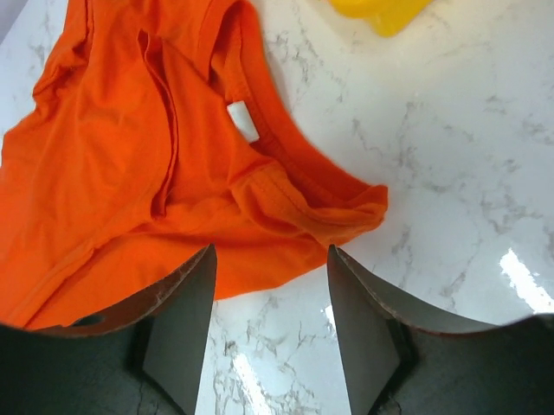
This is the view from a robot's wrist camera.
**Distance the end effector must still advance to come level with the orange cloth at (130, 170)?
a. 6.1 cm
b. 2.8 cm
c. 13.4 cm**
c. 13.4 cm

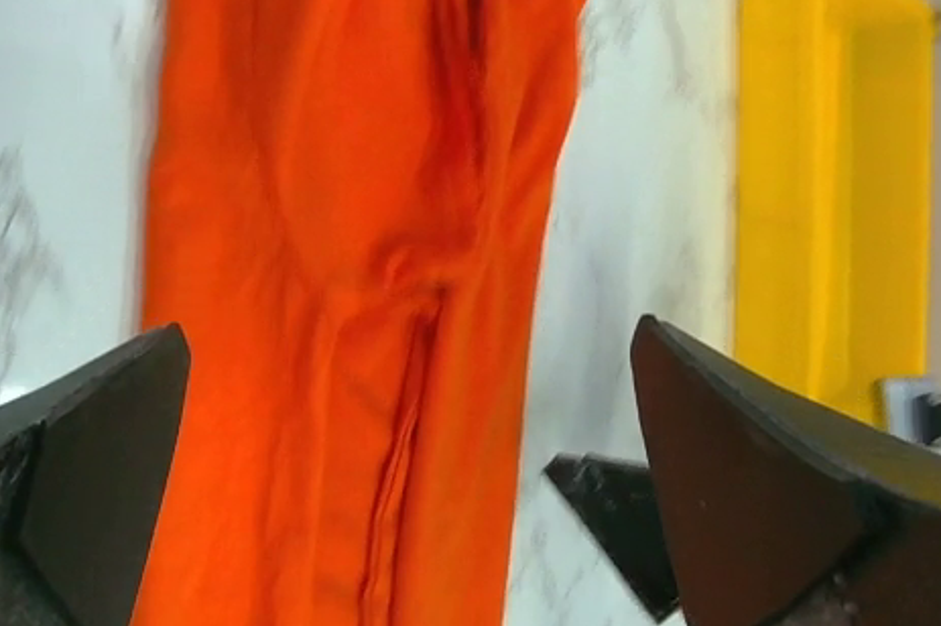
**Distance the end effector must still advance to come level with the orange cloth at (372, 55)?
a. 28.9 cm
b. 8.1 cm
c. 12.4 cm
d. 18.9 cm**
d. 18.9 cm

